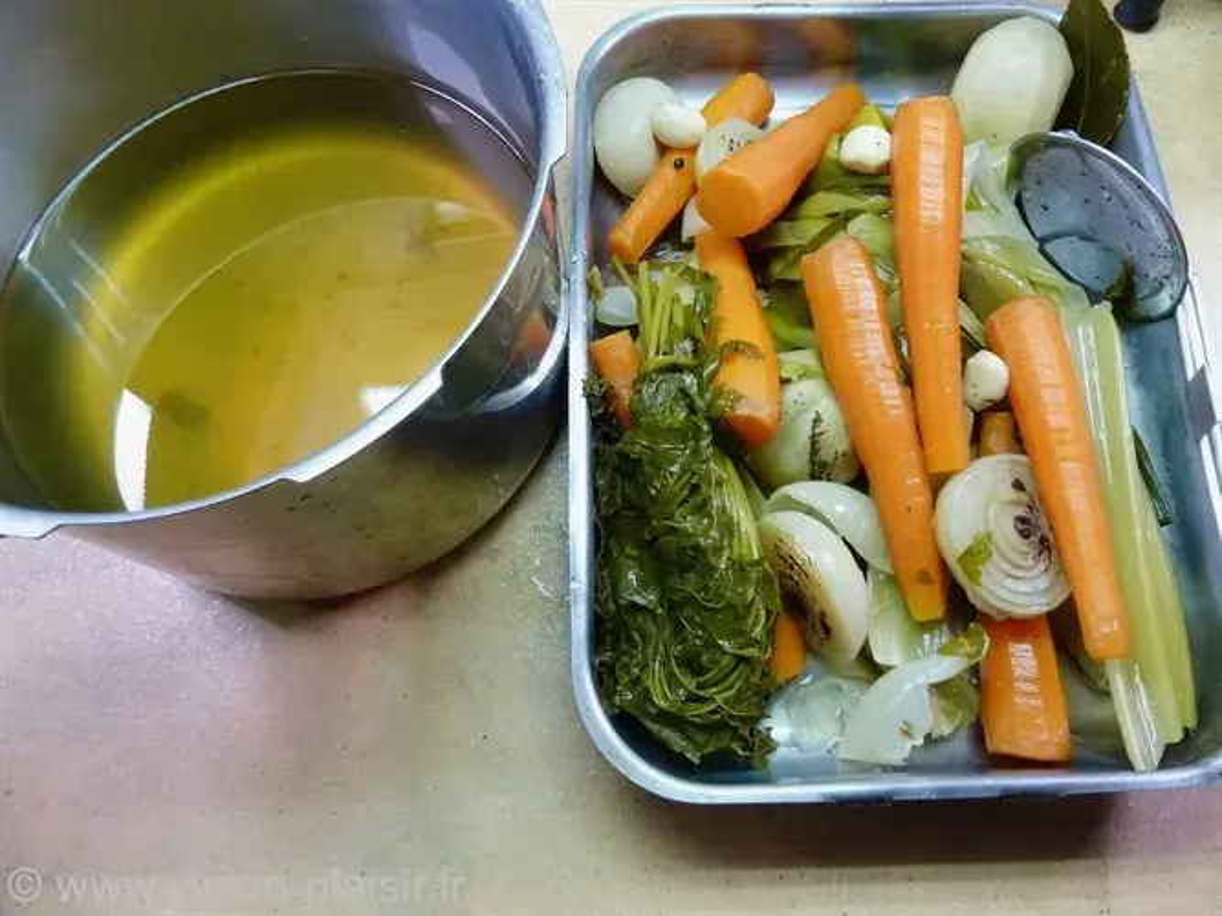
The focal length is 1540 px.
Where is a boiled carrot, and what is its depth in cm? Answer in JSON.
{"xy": [878, 413], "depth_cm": 64.3}
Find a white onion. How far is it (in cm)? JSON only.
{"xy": [999, 539], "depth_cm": 62.0}
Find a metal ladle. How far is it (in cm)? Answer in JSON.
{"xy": [1100, 224], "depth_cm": 69.6}
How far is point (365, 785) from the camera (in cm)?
67.6
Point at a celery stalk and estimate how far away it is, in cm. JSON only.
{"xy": [1131, 537], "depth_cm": 63.9}
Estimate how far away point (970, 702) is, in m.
0.647
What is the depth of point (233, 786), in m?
0.682
